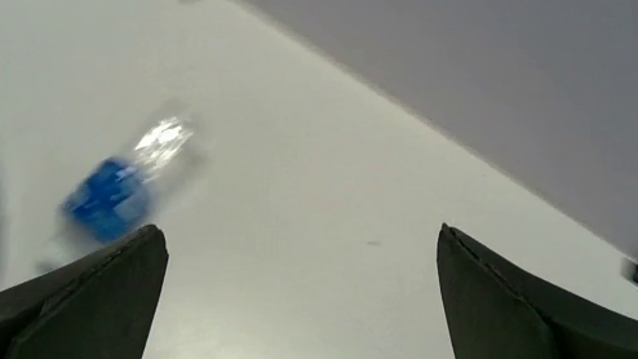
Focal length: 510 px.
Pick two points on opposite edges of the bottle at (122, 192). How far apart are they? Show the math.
Real size ≈ 23.9 cm
Endpoints: (39, 270), (196, 124)
Size in the image = sqrt((196 - 39)^2 + (270 - 124)^2) = 214 px
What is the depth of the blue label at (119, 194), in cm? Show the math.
Real size ≈ 7.3 cm
Endpoints: (85, 229), (140, 174)
Size in the image = sqrt((140 - 85)^2 + (229 - 174)^2) = 78 px
Distance = focal length * real size / size in the image = 510 * 7.3 / 78 = 47.7 cm
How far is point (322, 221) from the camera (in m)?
0.583
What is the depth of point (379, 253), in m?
0.575
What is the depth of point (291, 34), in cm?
76.1
